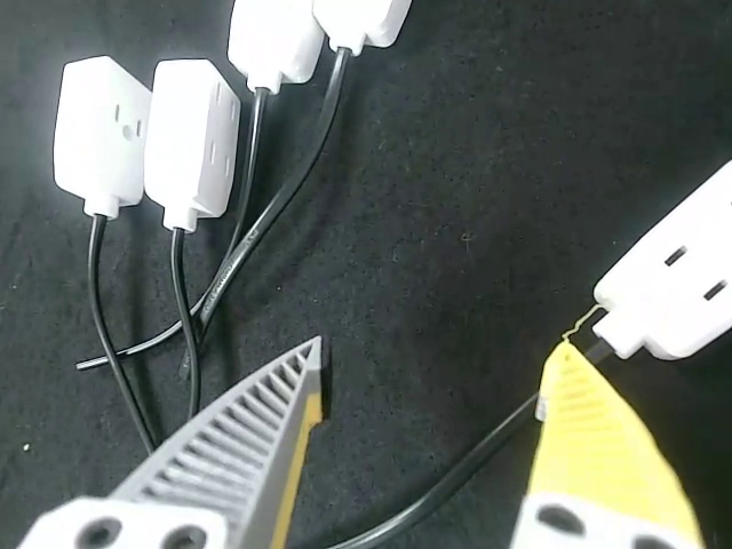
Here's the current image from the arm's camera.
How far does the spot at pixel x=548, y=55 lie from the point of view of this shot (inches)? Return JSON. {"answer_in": 7.2}
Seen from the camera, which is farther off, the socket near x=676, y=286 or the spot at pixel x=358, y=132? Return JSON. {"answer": "spot at pixel x=358, y=132"}
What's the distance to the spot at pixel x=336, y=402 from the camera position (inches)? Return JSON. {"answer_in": 7.0}
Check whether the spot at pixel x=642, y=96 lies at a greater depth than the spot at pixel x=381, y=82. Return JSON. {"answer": false}
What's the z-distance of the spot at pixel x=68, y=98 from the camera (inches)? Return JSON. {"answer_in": 7.5}
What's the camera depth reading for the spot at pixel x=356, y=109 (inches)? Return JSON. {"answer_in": 7.8}
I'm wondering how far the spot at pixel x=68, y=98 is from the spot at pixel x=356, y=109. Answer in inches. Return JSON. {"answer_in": 4.2}
